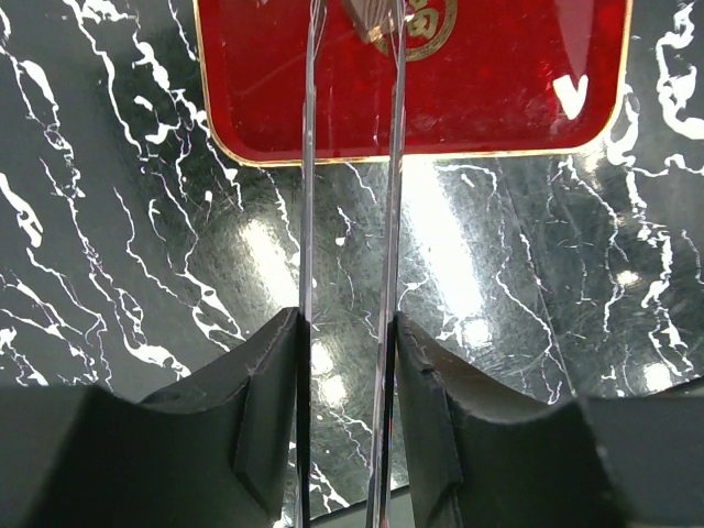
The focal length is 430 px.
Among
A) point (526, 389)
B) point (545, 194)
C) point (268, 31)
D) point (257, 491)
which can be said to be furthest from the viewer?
point (526, 389)

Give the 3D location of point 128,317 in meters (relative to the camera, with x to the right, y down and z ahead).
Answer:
(-0.158, 0.034, 0.298)

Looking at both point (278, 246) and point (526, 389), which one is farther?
point (526, 389)

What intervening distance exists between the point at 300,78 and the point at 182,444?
0.25 metres

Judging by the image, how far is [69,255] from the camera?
287mm

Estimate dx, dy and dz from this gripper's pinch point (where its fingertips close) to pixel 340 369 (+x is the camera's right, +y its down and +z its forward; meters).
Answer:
(-0.008, 0.053, 0.158)

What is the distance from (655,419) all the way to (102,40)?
32.0 centimetres

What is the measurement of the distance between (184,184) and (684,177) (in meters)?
0.33

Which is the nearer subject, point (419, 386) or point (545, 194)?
point (419, 386)

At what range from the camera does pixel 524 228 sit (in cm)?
28.3

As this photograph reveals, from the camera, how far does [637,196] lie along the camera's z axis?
27.8 centimetres

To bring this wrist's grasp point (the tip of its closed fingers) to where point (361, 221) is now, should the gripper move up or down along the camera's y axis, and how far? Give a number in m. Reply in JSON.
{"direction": "up", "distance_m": 0.050}

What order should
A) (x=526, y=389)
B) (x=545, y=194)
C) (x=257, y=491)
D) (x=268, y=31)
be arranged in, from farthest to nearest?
(x=526, y=389) > (x=545, y=194) > (x=268, y=31) > (x=257, y=491)

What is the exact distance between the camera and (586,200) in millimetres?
279

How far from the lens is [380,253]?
287 mm

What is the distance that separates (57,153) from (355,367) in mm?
242

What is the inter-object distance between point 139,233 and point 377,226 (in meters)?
0.16

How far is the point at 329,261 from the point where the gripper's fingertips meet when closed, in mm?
142

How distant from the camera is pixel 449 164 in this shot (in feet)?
0.90

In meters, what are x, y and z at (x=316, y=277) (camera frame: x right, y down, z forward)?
(-0.025, 0.007, 0.291)

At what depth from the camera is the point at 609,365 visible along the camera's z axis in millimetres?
307

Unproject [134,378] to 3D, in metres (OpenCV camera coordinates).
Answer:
(-0.159, 0.081, 0.309)

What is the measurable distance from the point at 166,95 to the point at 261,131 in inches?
2.45

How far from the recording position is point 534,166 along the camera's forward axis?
0.898ft

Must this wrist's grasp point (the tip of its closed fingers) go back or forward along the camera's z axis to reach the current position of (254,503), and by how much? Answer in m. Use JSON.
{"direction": "back", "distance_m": 0.068}

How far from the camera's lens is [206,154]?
27.2 cm

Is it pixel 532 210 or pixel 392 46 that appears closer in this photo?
pixel 392 46
